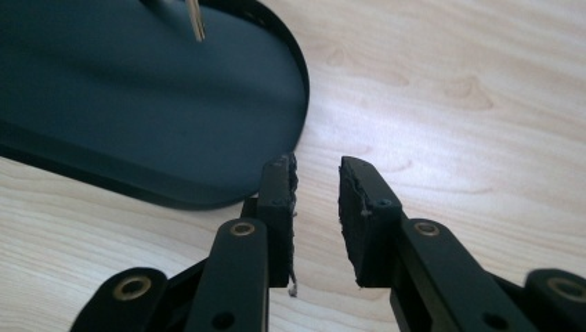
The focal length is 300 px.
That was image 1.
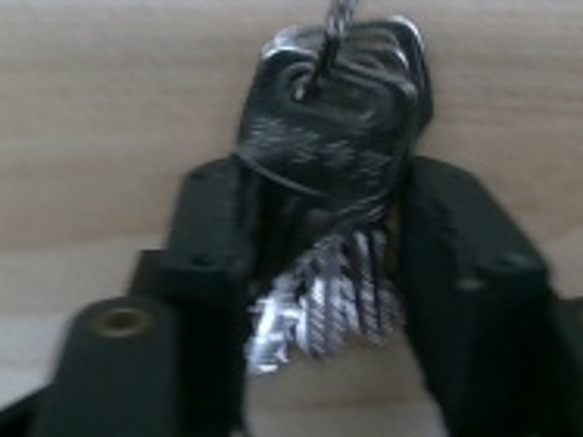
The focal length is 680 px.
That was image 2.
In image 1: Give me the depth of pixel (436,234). 2.8 in
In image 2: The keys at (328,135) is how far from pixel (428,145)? 0.8 in
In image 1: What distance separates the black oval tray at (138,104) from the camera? 8.8 in
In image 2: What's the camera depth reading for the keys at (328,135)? 3.3 in
